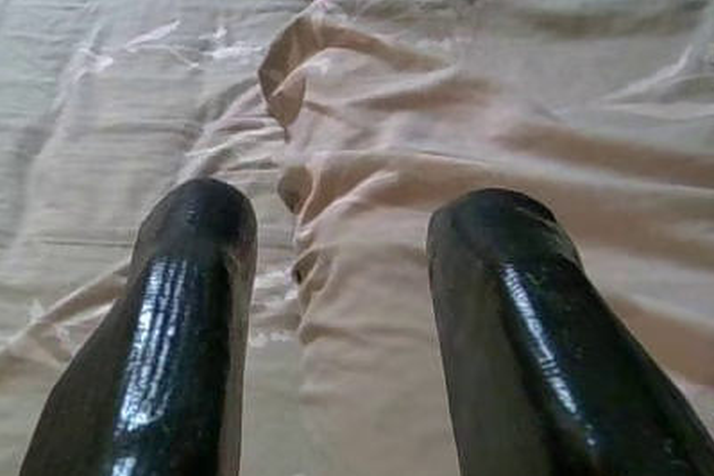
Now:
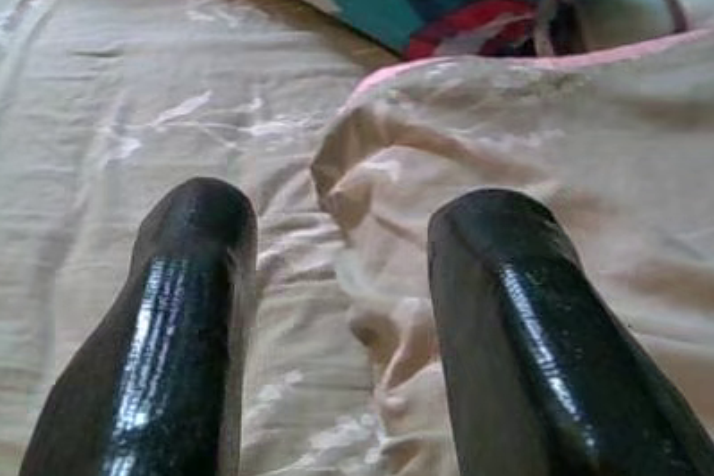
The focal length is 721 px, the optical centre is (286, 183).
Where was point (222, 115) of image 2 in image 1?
[189, 40]
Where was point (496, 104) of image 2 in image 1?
[417, 15]
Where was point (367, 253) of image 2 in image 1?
[299, 135]
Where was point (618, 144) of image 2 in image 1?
[514, 46]
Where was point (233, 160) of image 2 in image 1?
[195, 76]
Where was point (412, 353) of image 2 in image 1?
[321, 192]
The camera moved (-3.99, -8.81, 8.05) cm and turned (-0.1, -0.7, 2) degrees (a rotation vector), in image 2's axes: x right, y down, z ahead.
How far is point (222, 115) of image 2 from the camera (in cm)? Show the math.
In image 1: (189, 40)
Lens distortion: small
Corrected for the turn = (189, 40) rotated by (0.1, 0.7, -2) degrees = (193, 42)
Parallax in y = 42 − 115 = -73 px
Pixels from centre = 42 − 183 = -141 px
Depth = (focal length × move down − pixels from centre × move ahead) ÷ parallax = (721 × (-8.81) − (-141) × 8.05) ÷ (-73) = (-6352.01 − (-1135.05)) ÷ (-73) = -5216.96 ÷ (-73) = 71.5 cm
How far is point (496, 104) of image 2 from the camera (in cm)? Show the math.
In image 1: (417, 15)
Lens distortion: small
Corrected for the turn = (417, 15) rotated by (0.1, 0.7, -2) degrees = (420, 9)
Parallax in y = 9 − 104 = -95 px
Pixels from centre = 9 − 183 = -174 px
Depth = (focal length × move down − pixels from centre × move ahead) ÷ parallax = (721 × (-8.81) − (-174) × 8.05) ÷ (-95) = (-6352.01 − (-1400.7)) ÷ (-95) = -4951.31 ÷ (-95) = 52.1 cm
